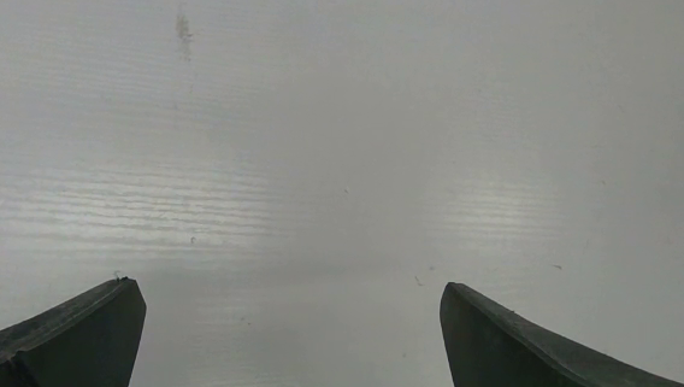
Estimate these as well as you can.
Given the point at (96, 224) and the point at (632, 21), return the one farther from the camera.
the point at (632, 21)

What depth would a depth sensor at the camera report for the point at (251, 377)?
270 millimetres

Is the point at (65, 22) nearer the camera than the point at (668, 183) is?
yes

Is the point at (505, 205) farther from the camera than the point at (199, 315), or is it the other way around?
the point at (505, 205)

